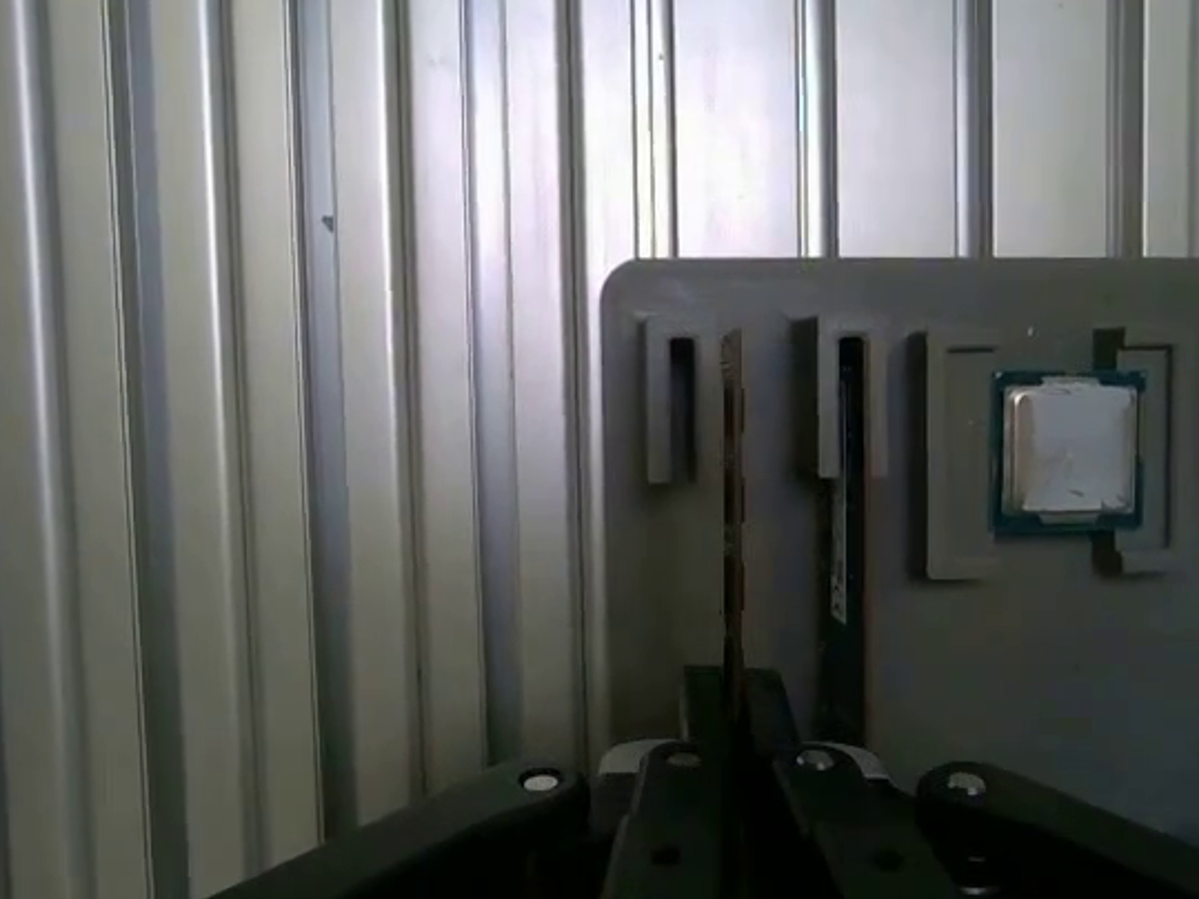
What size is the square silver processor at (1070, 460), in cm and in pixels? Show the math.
Actual span: about 3.3 cm
Edges: (1070, 378), (1070, 522)
Apparent span = 522 - 378 = 144 px
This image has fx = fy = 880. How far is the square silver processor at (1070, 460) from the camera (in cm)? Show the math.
Distance from the camera = focal length * actual span / apparent span = 880 * 3.3 / 144 = 20.2 cm
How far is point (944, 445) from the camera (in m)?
0.198
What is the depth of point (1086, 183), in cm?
21.4
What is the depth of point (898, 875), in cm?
8.3
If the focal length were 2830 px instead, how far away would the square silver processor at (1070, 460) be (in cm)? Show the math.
Distance from the camera = focal length * actual span / apparent span = 2830 * 3.3 / 144 = 64.9 cm
